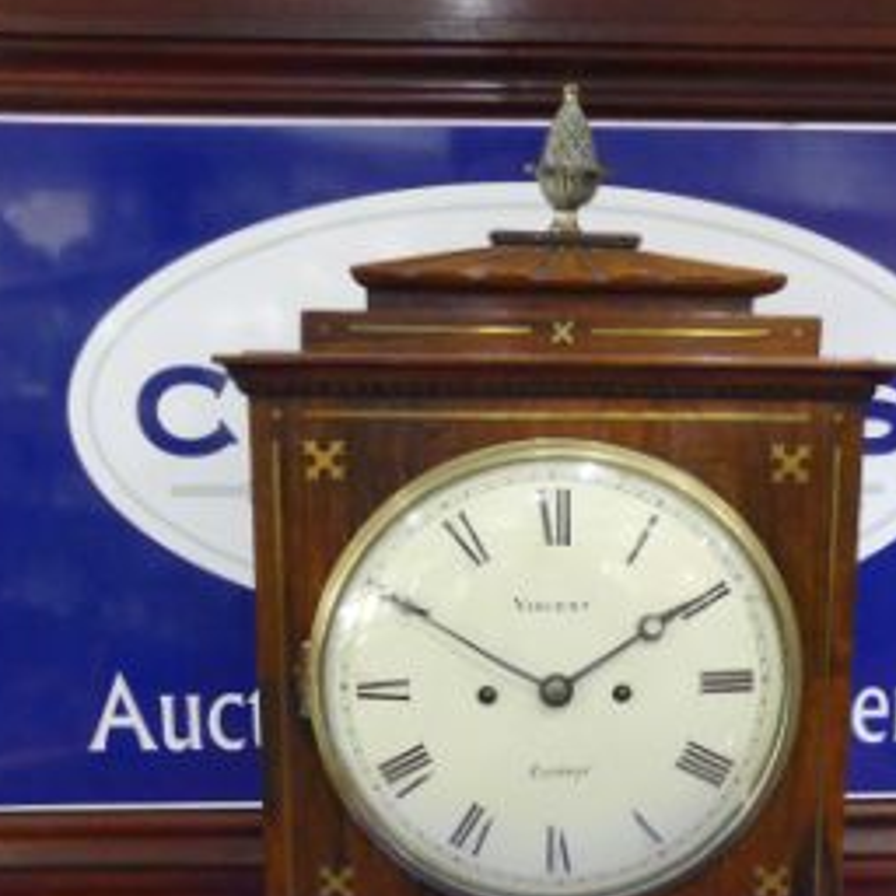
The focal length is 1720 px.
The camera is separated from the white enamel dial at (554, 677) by 33 in.
